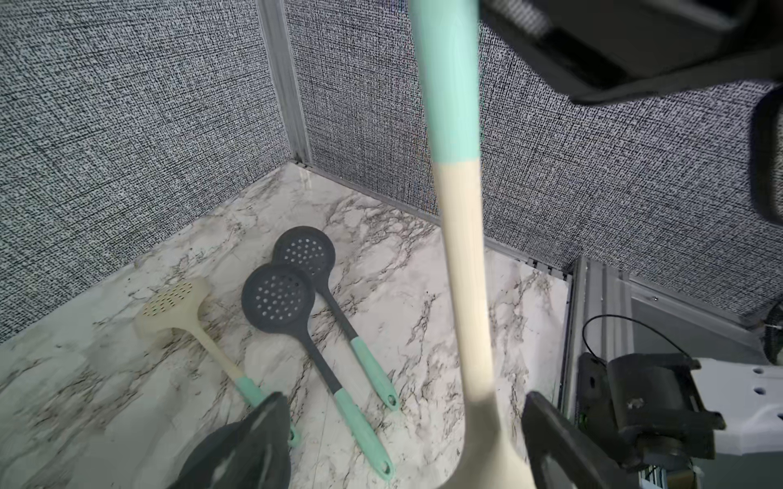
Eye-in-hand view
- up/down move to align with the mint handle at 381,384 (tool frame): Down by 22.6 centimetres
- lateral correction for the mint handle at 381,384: Left
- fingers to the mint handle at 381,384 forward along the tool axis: 18.6 centimetres
